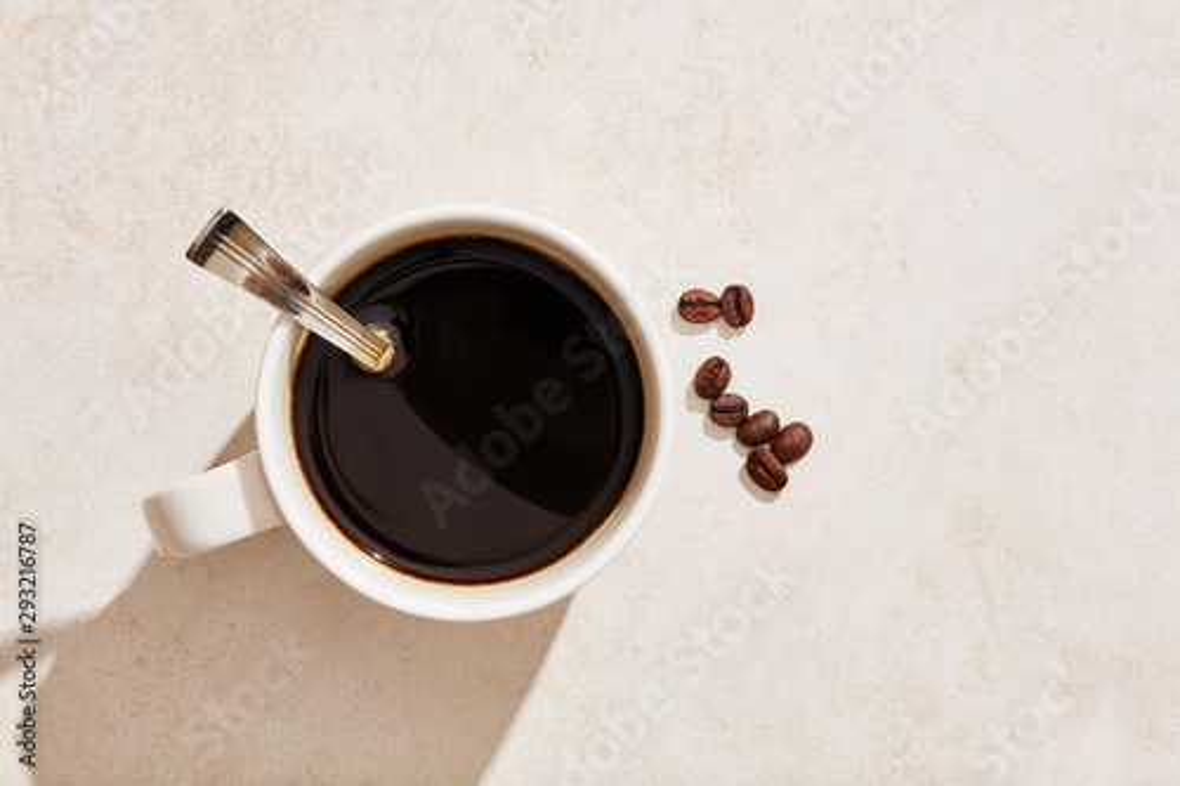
the metal spoon @ column 286, row 289 distance from the black coffee @ column 473, row 414: 64 mm.
width across the white mug: 88 mm.
depth to the coffee mug handle @ column 213, row 508: 304 mm.
the black coffee width estimate: 82 mm.
